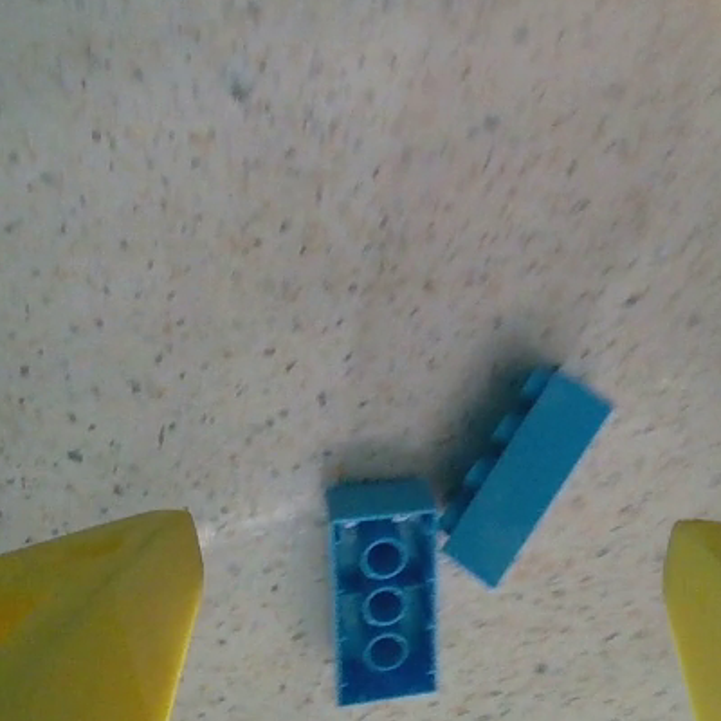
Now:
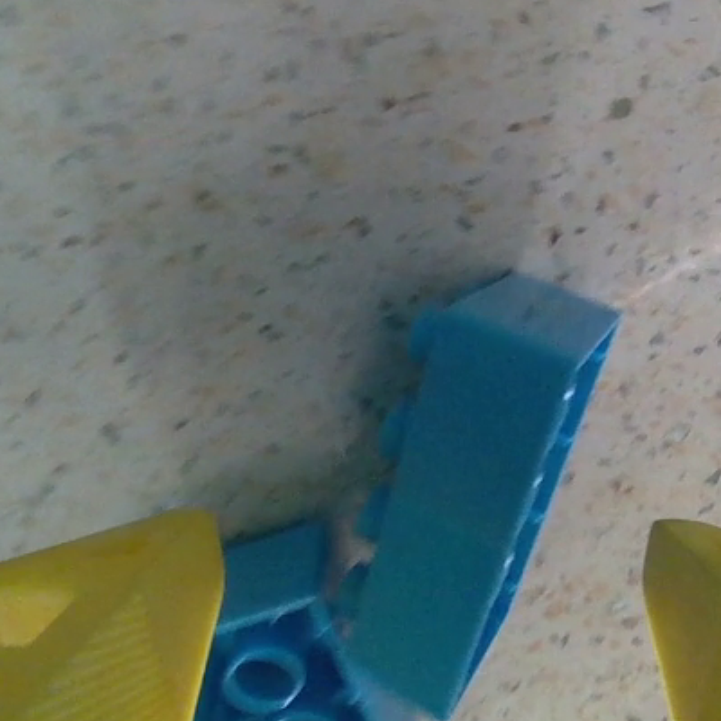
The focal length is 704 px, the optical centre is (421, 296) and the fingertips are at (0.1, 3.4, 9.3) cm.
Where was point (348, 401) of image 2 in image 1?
[456, 413]
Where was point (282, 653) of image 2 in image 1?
[399, 543]
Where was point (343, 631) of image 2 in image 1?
[440, 539]
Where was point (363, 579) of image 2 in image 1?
[465, 507]
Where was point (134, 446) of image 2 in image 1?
[332, 409]
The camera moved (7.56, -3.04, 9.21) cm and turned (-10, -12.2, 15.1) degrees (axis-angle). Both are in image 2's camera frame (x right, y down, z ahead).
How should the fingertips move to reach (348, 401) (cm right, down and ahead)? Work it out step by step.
Match in image 1: (456, 413)
Lens distortion: small
Corrected for the turn = (456, 413) rotated by (10, 12.2, -15.1) degrees = (622, 258)
Parallax in x = 622 - 348 = 274 px
Pixels from centre = 622 - 421 = 201 px
Depth = (focal length × move right - pixels from centre × move ahead) / parallax = (704 × 7.56 - 201 × 9.21) / 274 = (5322.24 - 1851.21) / 274 = 3471.03 / 274 = 12.7 cm
Right of the camera = (x - centre x) × depth / focal length = (348 - 421) × 12.7 / 704 = -1.3 cm
Down from the camera = (y - centre y) × depth / focal length = (401 - 296) × 12.7 / 704 = 1.9 cm
From the fingertips = (right, down, depth) - fingertips = (-1.3, 1.9, 12.7) - (0.1, 3.4, 9.3) = (-1.4, -1.5, 3.4) cm
Between the fingers? no
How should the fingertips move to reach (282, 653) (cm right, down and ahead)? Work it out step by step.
Match in image 1: (399, 543)
Lens distortion: small
Corrected for the turn = (399, 543) rotated by (10, 12.2, -15.1) degrees = (595, 395)
Parallax in x = 595 - 282 = 313 px
Pixels from centre = 595 - 421 = 174 px
Depth = (focal length × move right - pixels from centre × move ahead) / parallax = (704 × 7.56 - 174 × 9.21) / 313 = (5322.24 - 1602.54) / 313 = 3719.7 / 313 = 11.9 cm
Right of the camera = (x - centre x) × depth / focal length = (282 - 421) × 11.9 / 704 = -2.3 cm
Down from the camera = (y - centre y) × depth / focal length = (653 - 296) × 11.9 / 704 = 6.0 cm
From the fingertips = (right, down, depth) - fingertips = (-2.3, 6.0, 11.9) - (0.1, 3.4, 9.3) = (-2.4, 2.6, 2.6) cm
Between the fingers? no
